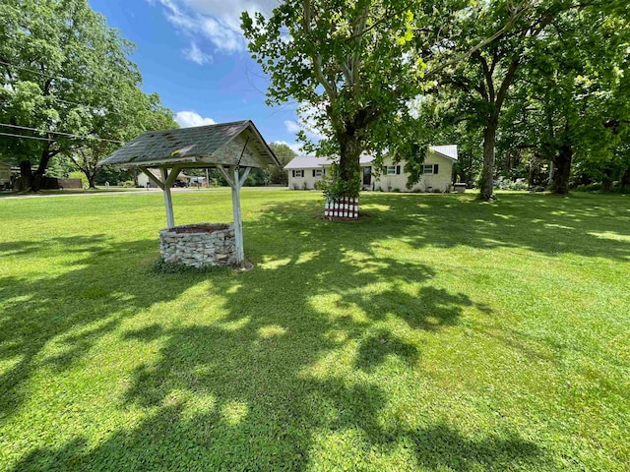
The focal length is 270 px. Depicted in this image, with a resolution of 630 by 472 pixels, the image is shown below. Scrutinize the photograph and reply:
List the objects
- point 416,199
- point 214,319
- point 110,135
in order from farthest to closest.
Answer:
point 110,135 → point 416,199 → point 214,319

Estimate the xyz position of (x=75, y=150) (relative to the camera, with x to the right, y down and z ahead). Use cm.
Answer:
(-2458, -873, 2806)

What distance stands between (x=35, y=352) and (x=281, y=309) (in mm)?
3005

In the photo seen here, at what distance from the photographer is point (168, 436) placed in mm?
2246

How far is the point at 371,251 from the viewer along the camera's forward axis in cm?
744

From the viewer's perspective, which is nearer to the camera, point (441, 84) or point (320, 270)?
point (320, 270)

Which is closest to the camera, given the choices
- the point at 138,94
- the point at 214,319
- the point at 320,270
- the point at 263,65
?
the point at 214,319

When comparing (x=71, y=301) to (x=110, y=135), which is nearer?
(x=71, y=301)

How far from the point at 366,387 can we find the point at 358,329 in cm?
105

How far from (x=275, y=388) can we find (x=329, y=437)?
0.73 meters

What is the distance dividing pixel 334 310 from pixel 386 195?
60.1 feet

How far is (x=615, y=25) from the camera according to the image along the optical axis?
33.9 ft

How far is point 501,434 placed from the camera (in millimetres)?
2266

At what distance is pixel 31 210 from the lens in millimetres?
13797

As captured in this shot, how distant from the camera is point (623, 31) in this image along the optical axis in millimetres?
9609

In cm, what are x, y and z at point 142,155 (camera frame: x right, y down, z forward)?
(-361, -168, 572)

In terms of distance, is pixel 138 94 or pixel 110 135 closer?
pixel 110 135

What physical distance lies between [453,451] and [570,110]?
56.9ft

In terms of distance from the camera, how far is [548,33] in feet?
45.8

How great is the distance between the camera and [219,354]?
3.26 meters

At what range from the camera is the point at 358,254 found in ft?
23.6

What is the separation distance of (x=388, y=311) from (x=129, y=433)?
3.37 meters

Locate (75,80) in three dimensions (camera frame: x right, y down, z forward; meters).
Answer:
(-21.23, -13.82, 24.23)
